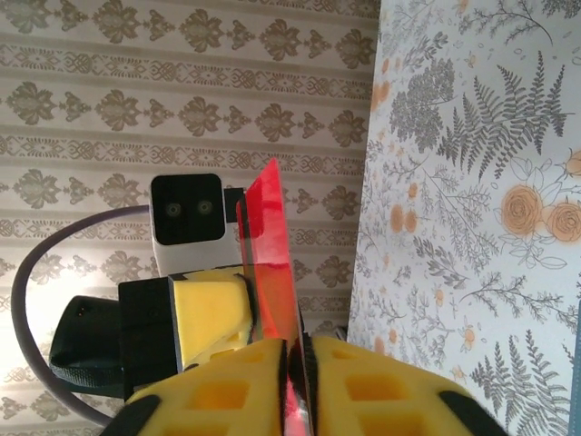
Prompt: What's the distance between the surface at [316, 183] and the surface at [377, 276]? No need to be exact.
Response: Approximately 22 centimetres.

Prompt: If I'm looking through this camera, how far away is the surface at [565, 331]? No need to be exact.
Response: Approximately 24 centimetres.

Prompt: Please estimate how far the surface at [565, 331] lies from the surface at [346, 242]. No need to be exact.
Response: Approximately 48 centimetres.

Prompt: Estimate depth: the surface at [502, 236]. No need to be exact.
Response: Approximately 30 centimetres.

Prompt: Say the depth of the surface at [537, 208]. No need to be exact.
Response: Approximately 26 centimetres.

Prompt: How far does the surface at [346, 312] lie from the point of view of this shot? No need to be exact.
Response: Approximately 74 centimetres.

Prompt: Does the surface at [377, 276] appear closer to the camera than the surface at [316, 183] in this picture? Reply YES or NO.
Response: YES.

Prompt: how far apart the surface at [502, 236] and the surface at [346, 312]
No need to be exact.
Response: Approximately 48 centimetres.

